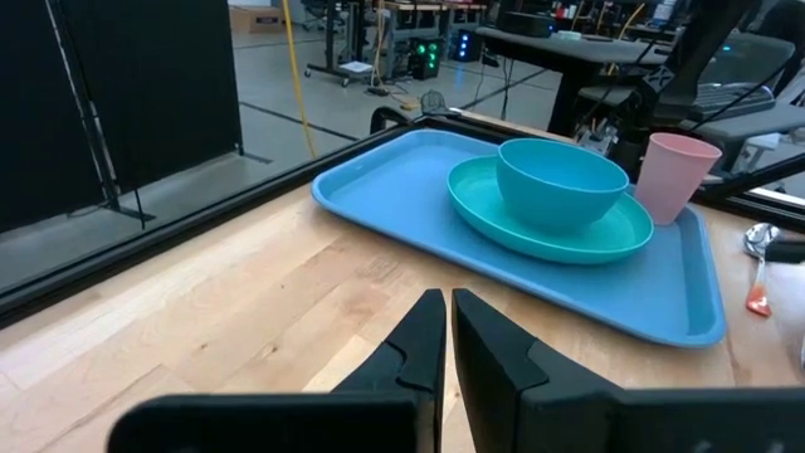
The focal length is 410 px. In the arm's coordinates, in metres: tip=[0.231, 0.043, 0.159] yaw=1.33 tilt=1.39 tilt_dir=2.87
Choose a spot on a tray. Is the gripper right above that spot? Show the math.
Tray: at (649, 293)
Spot straight below the gripper: below the picture
Gap right in the picture ~ 0.262 m
Gap up in the picture ~ 0.235 m
Picture right, in the arm's axes = (cos(yaw), sin(yaw)) = (cos(1.33), sin(1.33)) = (0.238, 0.971)
Picture up, in the arm's axes = (-sin(yaw), cos(yaw)) = (-0.971, 0.238)
Move = gap right * picture right + gap up * picture up = 0.262 * (0.238, 0.971) + 0.235 * (-0.971, 0.238) = (-0.166, 0.310) m
Target = tip + move = (0.231, 0.043) + (-0.166, 0.310) = (0.065, 0.353) m
Length of the move = sqrt((-0.166)**2 + 0.310**2) = 0.352 m
Lined up (within 0.02 m)? 0.352 >= 0.02, so no
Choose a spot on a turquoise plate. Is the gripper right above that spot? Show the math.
Turquoise plate: at (613, 238)
Spot straight below the gripper: below the picture
Gap right in the picture ~ 0.257 m
Gap up in the picture ~ 0.321 m
Picture right, in the arm's axes = (cos(yaw), sin(yaw)) = (cos(1.33), sin(1.33)) = (0.238, 0.971)
Picture up, in the arm's axes = (-sin(yaw), cos(yaw)) = (-0.971, 0.238)
Move = gap right * picture right + gap up * picture up = 0.257 * (0.238, 0.971) + 0.321 * (-0.971, 0.238) = (-0.251, 0.326) m
Target = tip + move = (0.231, 0.043) + (-0.251, 0.326) = (-0.020, 0.369) m
Length of the move = sqrt((-0.251)**2 + 0.326**2) = 0.411 m
Lined up (within 0.02 m)? 0.411 >= 0.02, so no
